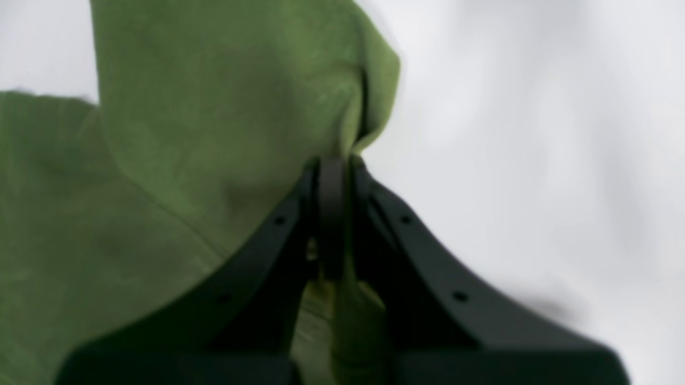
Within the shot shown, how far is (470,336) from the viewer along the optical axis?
0.05 meters

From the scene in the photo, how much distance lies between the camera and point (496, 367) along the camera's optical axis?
0.04 m

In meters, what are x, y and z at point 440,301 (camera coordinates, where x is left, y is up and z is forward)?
(-0.019, -0.021, 0.056)

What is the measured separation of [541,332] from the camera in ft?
0.16

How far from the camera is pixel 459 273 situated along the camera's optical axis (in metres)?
0.06

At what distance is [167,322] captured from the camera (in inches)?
1.98

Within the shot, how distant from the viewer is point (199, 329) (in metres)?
0.05

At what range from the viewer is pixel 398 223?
0.08m

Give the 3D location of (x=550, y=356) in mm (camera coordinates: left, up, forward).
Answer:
(-27, -21, 38)

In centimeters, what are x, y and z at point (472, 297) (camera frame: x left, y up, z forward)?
(-2.5, -2.1, 5.8)

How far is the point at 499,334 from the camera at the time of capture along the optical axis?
0.05 meters

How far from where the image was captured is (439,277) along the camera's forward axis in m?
0.06
